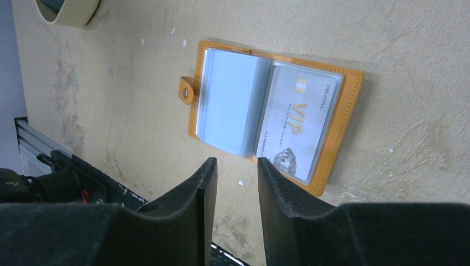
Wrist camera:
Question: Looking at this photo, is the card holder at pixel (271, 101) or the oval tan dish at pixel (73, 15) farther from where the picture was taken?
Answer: oval tan dish

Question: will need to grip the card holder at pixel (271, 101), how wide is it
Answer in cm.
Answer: 9.8

